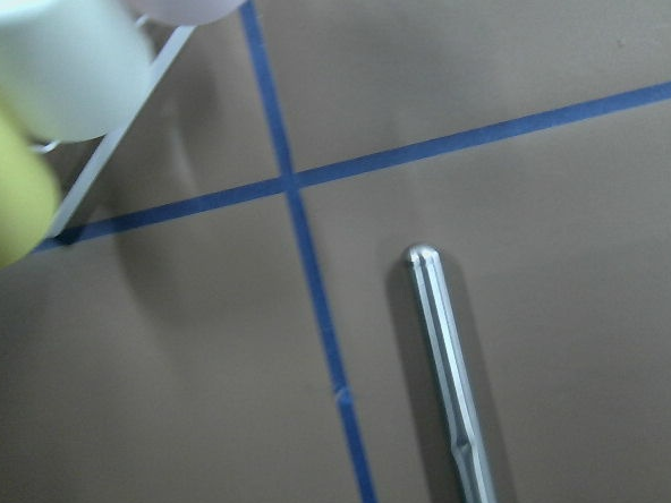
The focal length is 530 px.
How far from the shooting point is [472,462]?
12.50 inches

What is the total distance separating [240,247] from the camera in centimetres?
32.5

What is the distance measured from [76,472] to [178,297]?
0.13 m

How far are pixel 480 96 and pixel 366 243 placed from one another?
10.9 centimetres

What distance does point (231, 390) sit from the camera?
0.33 metres

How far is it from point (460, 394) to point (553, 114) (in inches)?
6.88

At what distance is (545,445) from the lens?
32.1cm

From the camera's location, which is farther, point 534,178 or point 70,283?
point 70,283

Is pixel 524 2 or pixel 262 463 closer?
pixel 524 2

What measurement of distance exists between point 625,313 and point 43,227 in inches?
12.56

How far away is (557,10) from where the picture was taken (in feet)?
1.00

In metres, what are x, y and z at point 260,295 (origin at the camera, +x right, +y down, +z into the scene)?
(-0.047, 0.027, 0.326)

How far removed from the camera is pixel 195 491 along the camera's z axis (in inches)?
13.24

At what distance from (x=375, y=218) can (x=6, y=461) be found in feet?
0.94

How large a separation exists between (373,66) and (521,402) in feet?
0.73

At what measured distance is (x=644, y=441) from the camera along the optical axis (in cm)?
31.7

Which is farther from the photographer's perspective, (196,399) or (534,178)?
(196,399)

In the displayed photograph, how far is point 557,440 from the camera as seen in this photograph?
0.32 metres

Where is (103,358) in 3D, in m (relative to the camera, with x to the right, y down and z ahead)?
(-0.147, 0.068, 0.335)

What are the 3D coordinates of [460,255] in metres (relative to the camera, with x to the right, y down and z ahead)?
(0.075, 0.002, 0.317)

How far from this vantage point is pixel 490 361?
0.32 m
